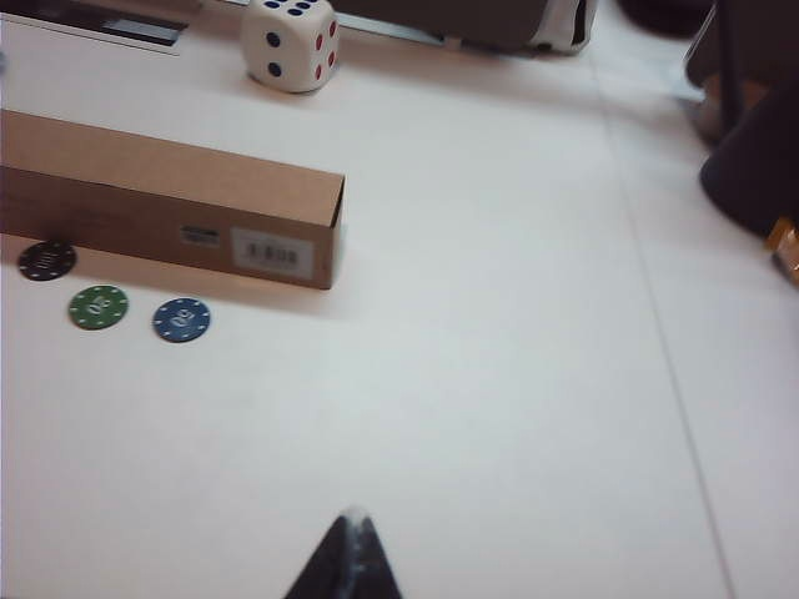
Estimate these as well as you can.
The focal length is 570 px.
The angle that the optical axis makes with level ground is 49°.
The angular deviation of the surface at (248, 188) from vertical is 90°.
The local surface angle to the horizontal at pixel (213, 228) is 87°.
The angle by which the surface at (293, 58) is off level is 89°.
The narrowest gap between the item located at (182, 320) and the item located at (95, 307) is 0.02 m.
